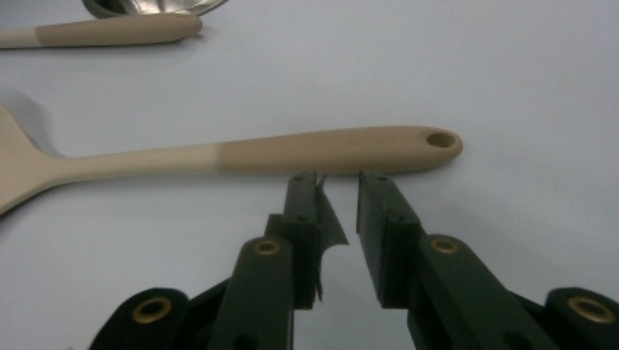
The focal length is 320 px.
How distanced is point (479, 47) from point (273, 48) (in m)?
0.132

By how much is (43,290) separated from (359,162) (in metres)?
0.169

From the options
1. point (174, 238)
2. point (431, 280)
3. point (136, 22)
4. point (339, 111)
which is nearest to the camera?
point (431, 280)

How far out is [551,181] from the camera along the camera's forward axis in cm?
15.7

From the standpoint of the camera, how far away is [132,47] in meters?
0.225

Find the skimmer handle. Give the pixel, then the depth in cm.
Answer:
(329, 149), 15.8 cm

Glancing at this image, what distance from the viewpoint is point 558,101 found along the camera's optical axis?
17.6 centimetres

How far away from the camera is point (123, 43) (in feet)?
0.725

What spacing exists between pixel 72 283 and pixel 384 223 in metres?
0.163

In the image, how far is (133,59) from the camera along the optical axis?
0.723 feet

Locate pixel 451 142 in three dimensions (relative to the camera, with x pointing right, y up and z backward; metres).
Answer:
(0.071, 0.016, -0.158)

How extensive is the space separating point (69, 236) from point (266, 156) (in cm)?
11.4

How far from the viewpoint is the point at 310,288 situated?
0.077 metres

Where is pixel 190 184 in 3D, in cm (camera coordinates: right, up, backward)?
(-6.5, -0.5, -17.4)

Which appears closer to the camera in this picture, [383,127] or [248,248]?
[248,248]

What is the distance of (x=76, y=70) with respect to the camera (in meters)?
0.221

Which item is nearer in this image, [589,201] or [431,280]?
[431,280]

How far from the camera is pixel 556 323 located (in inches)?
2.19
